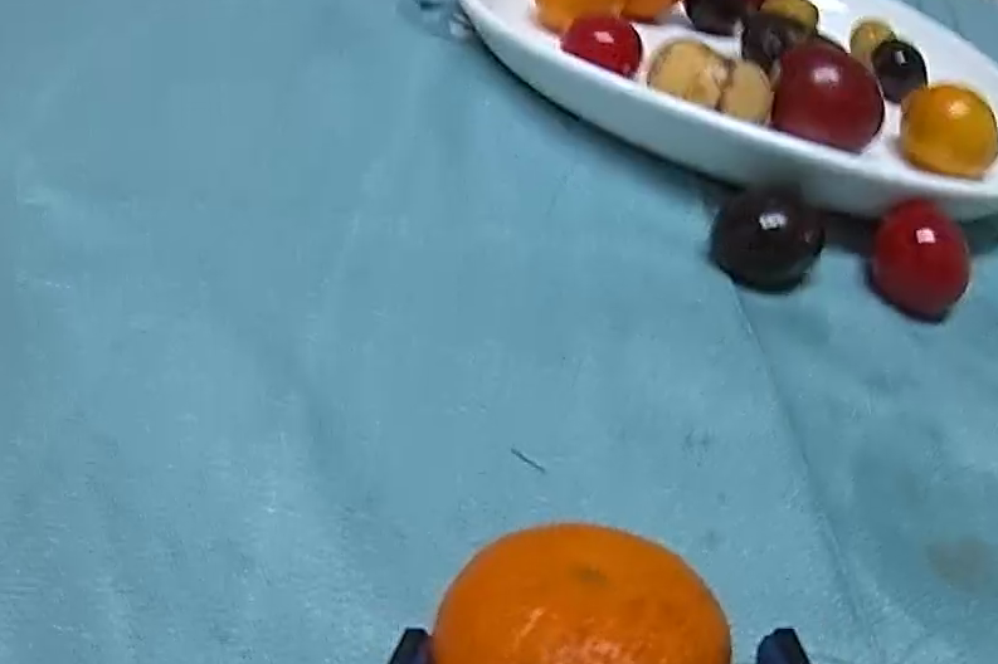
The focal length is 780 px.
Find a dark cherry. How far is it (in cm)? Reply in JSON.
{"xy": [763, 230], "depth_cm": 19.4}
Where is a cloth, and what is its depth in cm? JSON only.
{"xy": [161, 316], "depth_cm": 16.0}
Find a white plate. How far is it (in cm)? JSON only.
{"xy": [728, 151], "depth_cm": 20.1}
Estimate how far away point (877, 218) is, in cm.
21.9
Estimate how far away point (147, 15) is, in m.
0.263
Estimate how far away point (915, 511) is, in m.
0.164
